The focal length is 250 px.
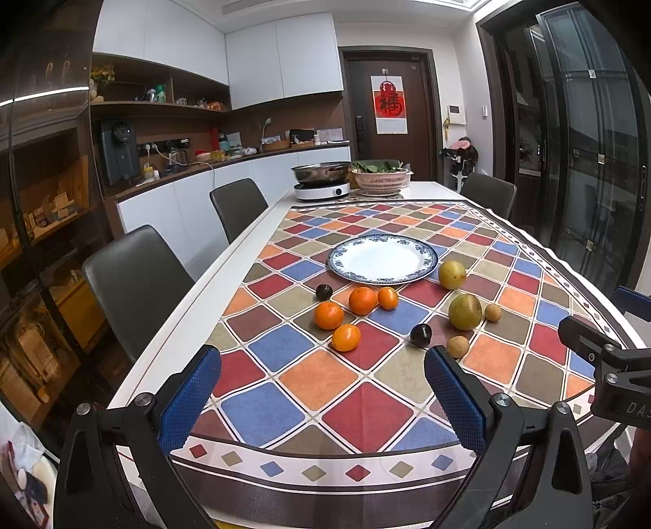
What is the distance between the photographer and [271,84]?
1.668m

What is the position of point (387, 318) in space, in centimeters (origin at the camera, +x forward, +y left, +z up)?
(34.2, -9.1, -5.9)

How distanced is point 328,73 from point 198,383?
2.319 meters

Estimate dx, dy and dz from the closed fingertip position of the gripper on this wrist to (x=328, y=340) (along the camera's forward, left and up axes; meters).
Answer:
(0.187, -0.008, -0.048)

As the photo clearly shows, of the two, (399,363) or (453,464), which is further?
(399,363)

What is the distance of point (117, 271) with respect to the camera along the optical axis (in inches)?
24.15

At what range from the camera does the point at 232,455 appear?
0.180 meters

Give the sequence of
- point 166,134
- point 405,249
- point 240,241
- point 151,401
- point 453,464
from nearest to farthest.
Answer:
point 151,401 → point 453,464 → point 405,249 → point 240,241 → point 166,134

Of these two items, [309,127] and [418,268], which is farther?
[309,127]

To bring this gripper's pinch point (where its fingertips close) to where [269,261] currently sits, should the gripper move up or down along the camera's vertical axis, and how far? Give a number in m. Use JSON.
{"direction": "up", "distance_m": 0.070}

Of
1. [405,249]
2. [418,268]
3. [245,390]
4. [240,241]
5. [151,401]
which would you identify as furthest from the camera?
[240,241]

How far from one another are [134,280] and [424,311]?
0.842 m

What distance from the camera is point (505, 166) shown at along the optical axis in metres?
1.546

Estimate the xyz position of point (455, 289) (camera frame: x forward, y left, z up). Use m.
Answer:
(0.377, -0.222, -0.021)

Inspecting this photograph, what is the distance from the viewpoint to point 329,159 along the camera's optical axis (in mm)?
2010

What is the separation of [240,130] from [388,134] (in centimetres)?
152.0

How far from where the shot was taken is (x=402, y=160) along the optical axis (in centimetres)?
236.4

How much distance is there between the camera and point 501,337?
0.876 feet

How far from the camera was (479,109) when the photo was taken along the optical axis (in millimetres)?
1559

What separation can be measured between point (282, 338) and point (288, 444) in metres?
0.156

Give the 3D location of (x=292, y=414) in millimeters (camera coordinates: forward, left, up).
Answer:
(226, 31, -140)

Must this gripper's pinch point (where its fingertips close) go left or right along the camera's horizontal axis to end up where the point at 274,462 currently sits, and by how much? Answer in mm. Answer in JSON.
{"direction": "left", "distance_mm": 43}

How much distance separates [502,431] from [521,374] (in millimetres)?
258

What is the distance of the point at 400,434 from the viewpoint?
19.1cm

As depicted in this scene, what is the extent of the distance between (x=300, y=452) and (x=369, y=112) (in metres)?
2.742

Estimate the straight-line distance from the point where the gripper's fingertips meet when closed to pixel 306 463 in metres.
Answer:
0.140

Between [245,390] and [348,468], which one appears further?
[245,390]
